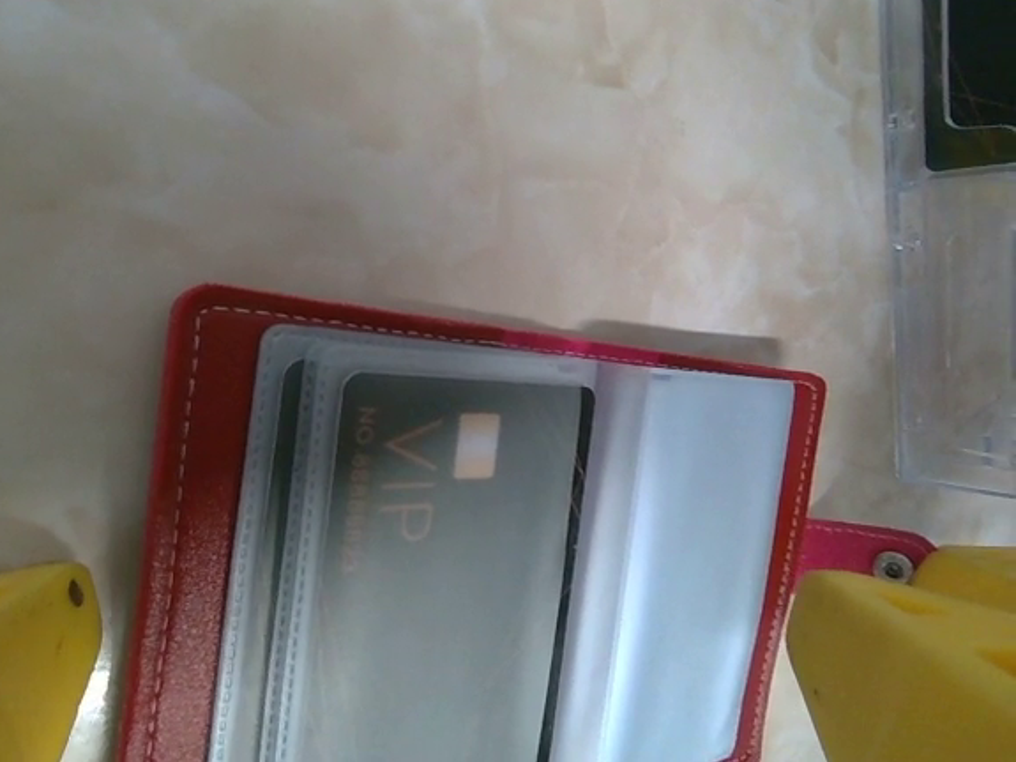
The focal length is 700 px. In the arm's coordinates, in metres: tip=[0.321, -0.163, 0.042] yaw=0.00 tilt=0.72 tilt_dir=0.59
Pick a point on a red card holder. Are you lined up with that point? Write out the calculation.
Red card holder: at (216, 327)
Going straight down, the gripper lands at: (366, 553)
Offset right in the image ≈ -0.022 m
Offset up in the image ≈ 0.036 m
Image right, in the arm's axes = (cos(yaw), sin(yaw)) = (cos(0.00), sin(0.00)) = (1.000, 0.000)
Image up, in the arm's axes = (-sin(yaw), cos(yaw)) = (0.000, 1.000)
Move = offset right * image right + offset up * image up = -0.022 * (1.000, 0.000) + 0.036 * (0.000, 1.000) = (-0.022, 0.036) m
Target = tip + move = (0.321, -0.163) + (-0.022, 0.036) = (0.299, -0.127) m
Distance to move = sqrt((-0.022)^2 + 0.036^2) = 0.042 m
Lined up (within 0.02 m)? 0.042 >= 0.02, so no
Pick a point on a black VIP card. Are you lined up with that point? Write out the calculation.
Black VIP card: at (456, 472)
Going straight down, the gripper lands at: (366, 553)
Offset right in the image ≈ 0.016 m
Offset up in the image ≈ 0.011 m
Image right, in the arm's axes = (cos(yaw), sin(yaw)) = (cos(0.00), sin(0.00)) = (1.000, 0.000)
Image up, in the arm's axes = (-sin(yaw), cos(yaw)) = (0.000, 1.000)
Move = offset right * image right + offset up * image up = 0.016 * (1.000, 0.000) + 0.011 * (0.000, 1.000) = (0.016, 0.011) m
Target = tip + move = (0.321, -0.163) + (0.016, 0.011) = (0.337, -0.152) m
Distance to move = sqrt(0.016^2 + 0.011^2) = 0.019 m
Lined up (within 0.02 m)? 0.019 < 0.02, so yes
